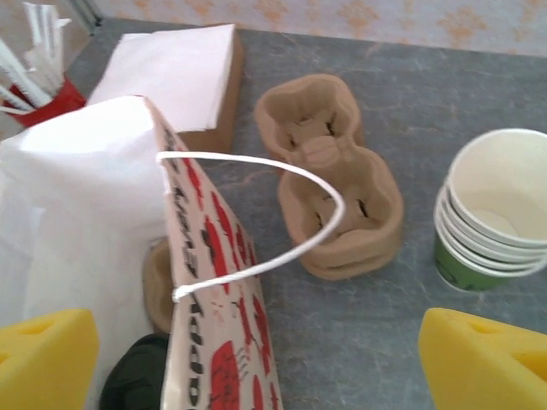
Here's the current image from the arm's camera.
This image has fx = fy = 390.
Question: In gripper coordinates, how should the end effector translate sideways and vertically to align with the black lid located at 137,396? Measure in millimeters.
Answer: It's 86 millimeters left and 190 millimeters down in the gripper's frame.

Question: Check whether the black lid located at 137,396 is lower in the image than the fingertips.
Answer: Yes.

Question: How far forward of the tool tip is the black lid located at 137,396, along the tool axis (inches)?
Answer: Around 4.5 inches forward.

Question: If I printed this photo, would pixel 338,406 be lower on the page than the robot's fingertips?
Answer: Yes.

